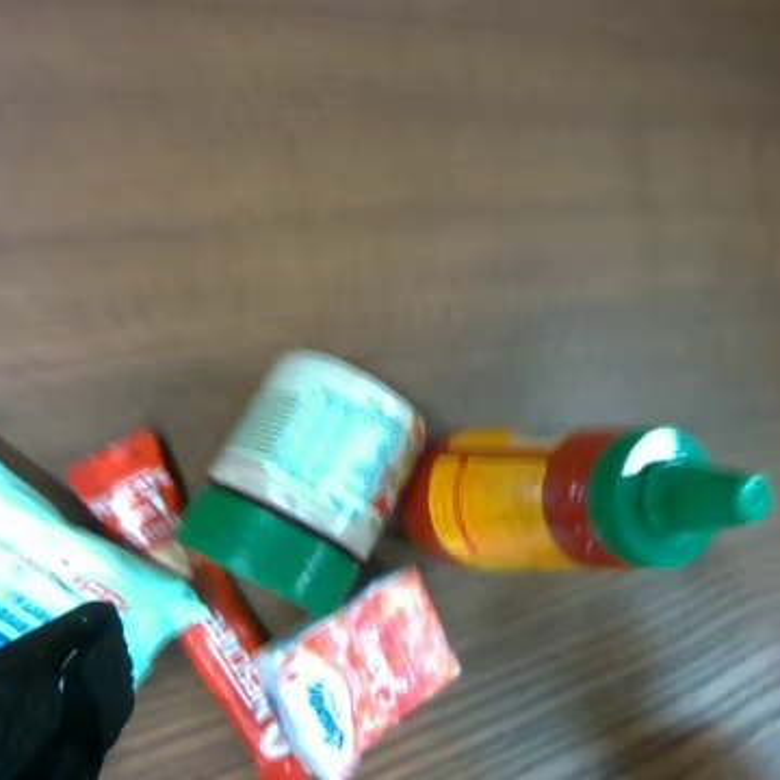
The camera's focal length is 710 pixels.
### Is the width of the green lid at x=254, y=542 too great for fingers that open to 5 cm? Yes or no?
No.

### For a robot that picked up the green lid, which way would it carry it to reach the bottle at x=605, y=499, left or right in the frame?
Right.

